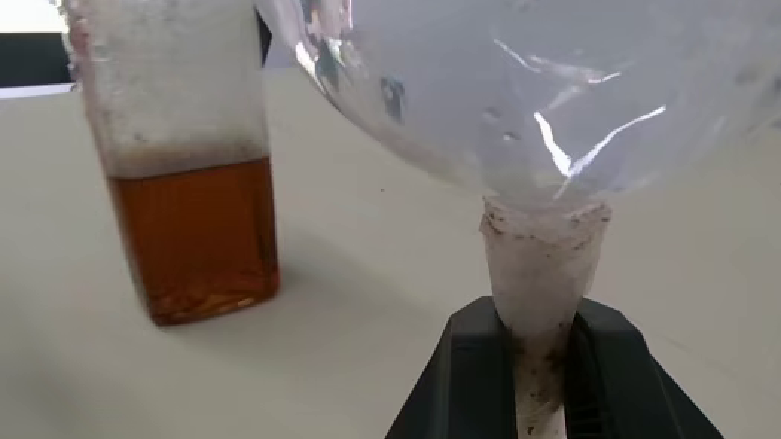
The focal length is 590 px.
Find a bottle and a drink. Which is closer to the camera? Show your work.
Bottle: pixel (156, 6), depth ~ 18.9 cm
Drink: pixel (200, 225), depth ~ 22.7 cm
Compare the depths: 18.9 < 22.7
Closer: bottle
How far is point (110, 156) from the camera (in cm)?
20.5
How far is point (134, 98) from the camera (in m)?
0.20
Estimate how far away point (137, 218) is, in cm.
21.5
